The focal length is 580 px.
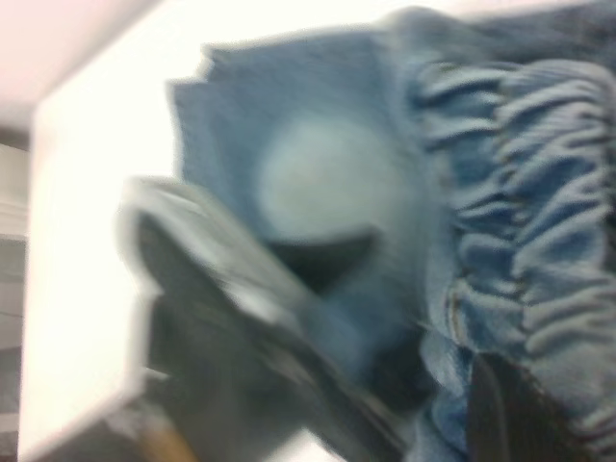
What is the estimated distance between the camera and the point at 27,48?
74.5 cm

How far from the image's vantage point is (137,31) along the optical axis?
58.9 cm

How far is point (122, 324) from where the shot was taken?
0.569 m

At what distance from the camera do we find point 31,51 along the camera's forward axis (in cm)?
75.1

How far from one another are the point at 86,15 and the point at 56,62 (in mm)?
120

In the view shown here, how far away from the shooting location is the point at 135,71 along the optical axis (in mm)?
586

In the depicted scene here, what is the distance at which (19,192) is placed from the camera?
2.866 feet

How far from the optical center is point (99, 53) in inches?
25.85

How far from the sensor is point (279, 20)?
16.22 inches

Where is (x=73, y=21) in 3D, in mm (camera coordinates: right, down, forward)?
(-267, -250, 688)

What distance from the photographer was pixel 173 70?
0.526 meters

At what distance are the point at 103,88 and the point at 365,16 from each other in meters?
0.386

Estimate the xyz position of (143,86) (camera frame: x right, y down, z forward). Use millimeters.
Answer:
(-153, -145, 568)

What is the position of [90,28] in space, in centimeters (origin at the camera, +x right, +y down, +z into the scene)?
(-25.0, -24.5, 69.8)
